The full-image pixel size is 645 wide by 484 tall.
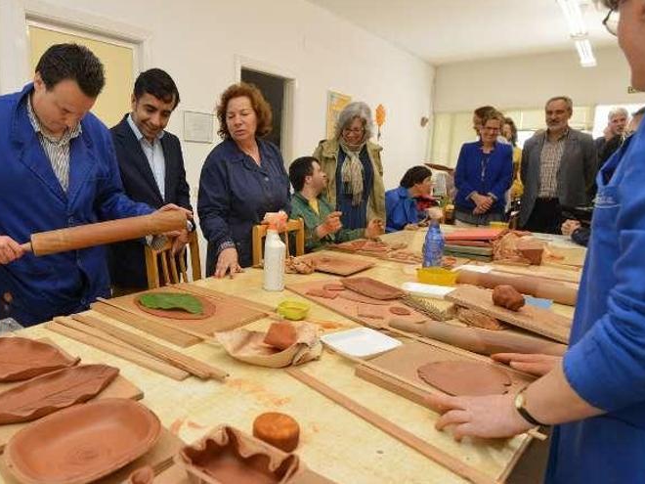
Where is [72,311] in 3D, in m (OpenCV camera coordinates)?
(-0.95, 0.26, 1.71)

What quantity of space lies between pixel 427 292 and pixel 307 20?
4.72m

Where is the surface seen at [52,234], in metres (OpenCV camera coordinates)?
(-0.83, -0.02, 1.38)

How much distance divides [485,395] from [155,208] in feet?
5.84

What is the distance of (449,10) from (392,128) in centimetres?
235

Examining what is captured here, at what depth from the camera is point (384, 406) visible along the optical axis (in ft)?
3.41

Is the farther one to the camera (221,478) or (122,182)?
(122,182)

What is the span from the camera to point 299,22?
17.8ft

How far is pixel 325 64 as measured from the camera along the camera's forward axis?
6.03m

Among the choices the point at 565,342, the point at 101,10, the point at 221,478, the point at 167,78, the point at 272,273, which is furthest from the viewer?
the point at 101,10

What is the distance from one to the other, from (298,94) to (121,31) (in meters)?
2.43

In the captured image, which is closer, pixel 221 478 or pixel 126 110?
pixel 221 478

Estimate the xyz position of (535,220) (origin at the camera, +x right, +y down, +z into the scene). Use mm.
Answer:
(2016, -206, 4692)

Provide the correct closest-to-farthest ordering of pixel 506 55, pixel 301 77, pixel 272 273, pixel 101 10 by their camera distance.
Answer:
pixel 272 273
pixel 101 10
pixel 301 77
pixel 506 55

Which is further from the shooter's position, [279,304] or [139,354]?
[279,304]

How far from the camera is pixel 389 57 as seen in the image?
765 cm

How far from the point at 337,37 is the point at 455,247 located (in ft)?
14.6

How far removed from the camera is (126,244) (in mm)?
2226

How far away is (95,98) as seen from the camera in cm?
161

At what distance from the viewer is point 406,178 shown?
4193 millimetres

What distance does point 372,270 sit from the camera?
89.0 inches

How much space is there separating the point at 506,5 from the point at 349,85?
2082mm

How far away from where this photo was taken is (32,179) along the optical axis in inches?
61.9
